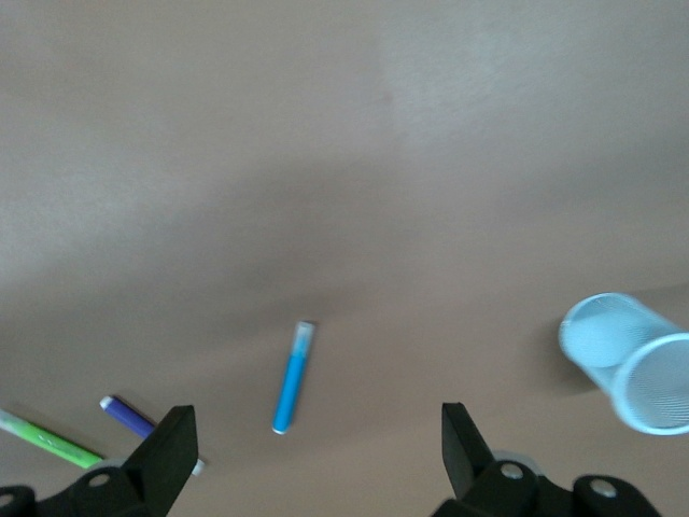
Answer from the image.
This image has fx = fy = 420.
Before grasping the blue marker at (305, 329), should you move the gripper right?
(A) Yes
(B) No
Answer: B
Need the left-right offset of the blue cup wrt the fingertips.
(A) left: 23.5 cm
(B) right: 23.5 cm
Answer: B
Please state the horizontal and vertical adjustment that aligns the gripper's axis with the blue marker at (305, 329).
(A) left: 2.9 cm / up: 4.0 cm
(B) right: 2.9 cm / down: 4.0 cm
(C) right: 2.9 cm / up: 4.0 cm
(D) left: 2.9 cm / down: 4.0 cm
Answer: D
